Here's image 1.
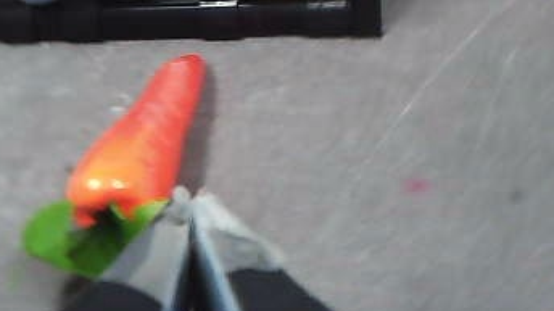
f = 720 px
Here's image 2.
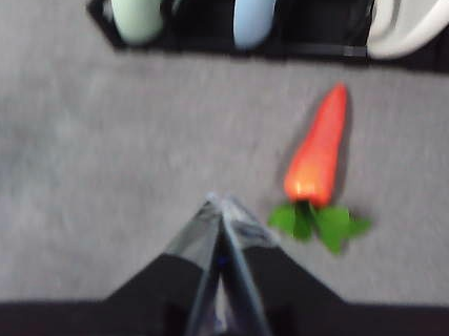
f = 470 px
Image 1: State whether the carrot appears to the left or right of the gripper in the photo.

left

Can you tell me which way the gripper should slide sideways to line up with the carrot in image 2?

right

